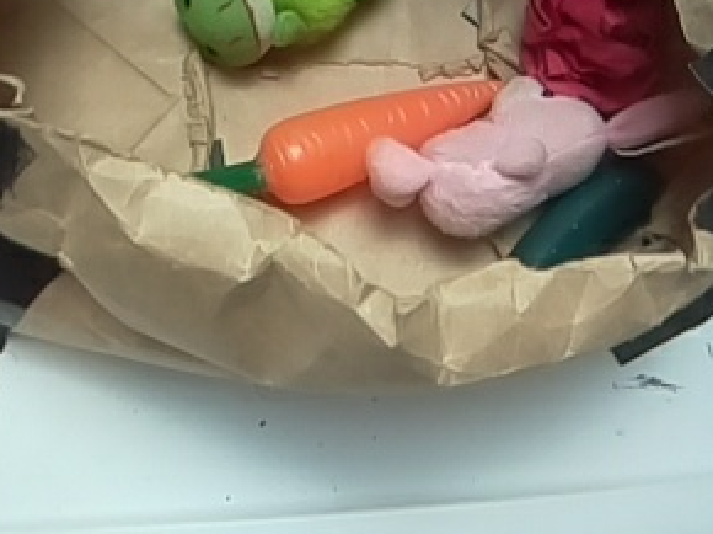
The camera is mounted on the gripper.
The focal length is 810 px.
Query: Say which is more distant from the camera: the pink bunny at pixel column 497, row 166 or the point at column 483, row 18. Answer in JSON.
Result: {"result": "point at column 483, row 18"}
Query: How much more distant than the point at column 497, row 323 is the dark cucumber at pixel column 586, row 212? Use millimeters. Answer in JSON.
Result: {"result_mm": 85}
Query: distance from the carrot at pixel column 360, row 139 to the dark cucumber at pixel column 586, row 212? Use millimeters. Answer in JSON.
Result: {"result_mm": 90}
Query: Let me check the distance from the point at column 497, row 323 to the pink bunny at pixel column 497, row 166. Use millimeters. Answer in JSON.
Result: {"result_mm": 96}
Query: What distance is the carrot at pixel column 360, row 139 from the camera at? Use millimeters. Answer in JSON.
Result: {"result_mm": 324}
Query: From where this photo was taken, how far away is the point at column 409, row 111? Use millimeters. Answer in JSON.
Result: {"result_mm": 330}
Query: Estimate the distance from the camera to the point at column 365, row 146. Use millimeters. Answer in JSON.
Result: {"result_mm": 325}
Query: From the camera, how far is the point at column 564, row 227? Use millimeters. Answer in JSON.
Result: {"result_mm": 320}
